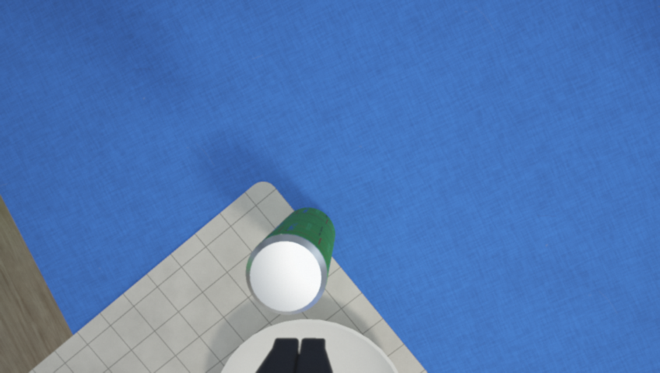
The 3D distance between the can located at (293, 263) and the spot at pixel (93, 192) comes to 26.6 cm.
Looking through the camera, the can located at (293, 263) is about 23.5 cm away.
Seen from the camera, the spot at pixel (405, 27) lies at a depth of 35.1 cm.
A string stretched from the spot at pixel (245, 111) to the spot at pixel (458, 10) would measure 22.2 cm.
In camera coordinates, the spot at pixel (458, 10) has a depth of 34.7 cm.
